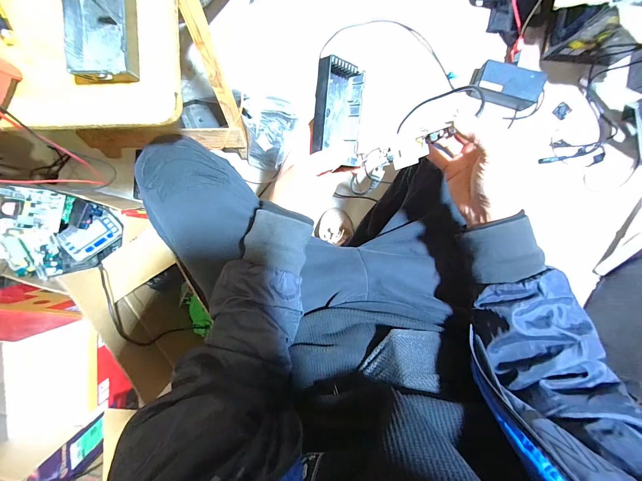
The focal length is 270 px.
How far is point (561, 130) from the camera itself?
769 mm

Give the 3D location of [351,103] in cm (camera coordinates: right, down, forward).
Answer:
(4.2, -18.8, 37.6)

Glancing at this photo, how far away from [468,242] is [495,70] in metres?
0.658

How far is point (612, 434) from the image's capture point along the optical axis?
238mm

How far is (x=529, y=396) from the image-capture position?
0.972 ft

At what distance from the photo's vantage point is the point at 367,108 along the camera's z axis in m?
0.876

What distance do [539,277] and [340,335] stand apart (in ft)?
0.796

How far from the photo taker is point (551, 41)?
71.8 cm

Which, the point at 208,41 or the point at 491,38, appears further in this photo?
the point at 491,38

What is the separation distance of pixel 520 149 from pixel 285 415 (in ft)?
3.032

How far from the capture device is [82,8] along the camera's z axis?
0.304 metres

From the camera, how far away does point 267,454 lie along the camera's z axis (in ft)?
0.761

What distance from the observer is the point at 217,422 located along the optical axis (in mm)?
238

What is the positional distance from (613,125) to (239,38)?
1082 mm

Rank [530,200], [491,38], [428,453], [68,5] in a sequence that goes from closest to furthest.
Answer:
[428,453] → [68,5] → [491,38] → [530,200]

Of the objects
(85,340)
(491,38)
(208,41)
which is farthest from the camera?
(491,38)

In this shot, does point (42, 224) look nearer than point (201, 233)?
No

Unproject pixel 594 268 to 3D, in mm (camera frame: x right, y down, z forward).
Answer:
(825, 85, 823)

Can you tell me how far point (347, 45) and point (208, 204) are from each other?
69.7 cm

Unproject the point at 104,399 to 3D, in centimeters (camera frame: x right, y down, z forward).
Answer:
(-56.6, 41.6, 71.1)

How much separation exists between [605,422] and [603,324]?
0.764 metres

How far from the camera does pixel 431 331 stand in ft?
1.206

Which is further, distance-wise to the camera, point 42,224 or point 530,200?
point 530,200
